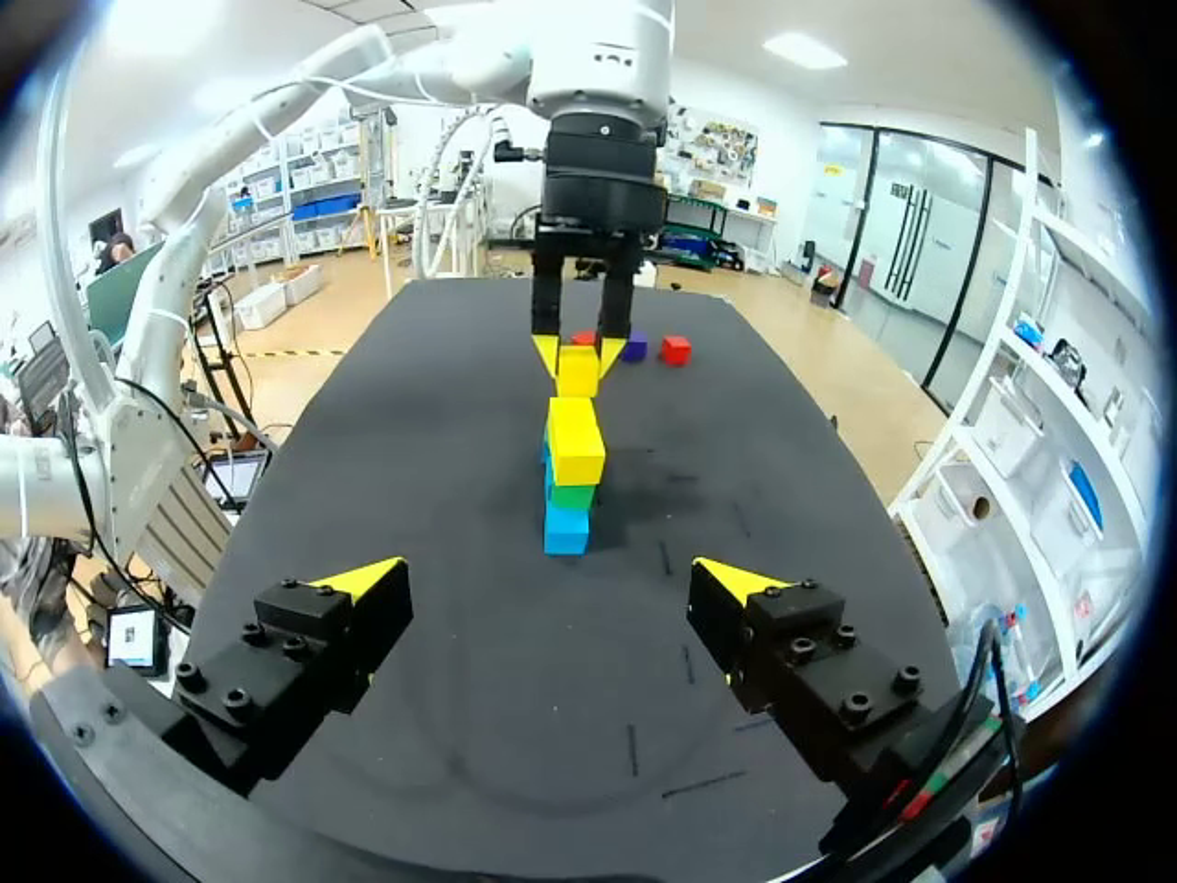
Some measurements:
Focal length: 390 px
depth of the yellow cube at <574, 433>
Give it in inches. 10 inches from the camera.
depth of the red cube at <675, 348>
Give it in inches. 20 inches from the camera.
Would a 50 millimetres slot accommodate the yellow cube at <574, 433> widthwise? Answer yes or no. Yes
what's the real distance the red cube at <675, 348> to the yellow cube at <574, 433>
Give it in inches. Somewhere around 12 inches.
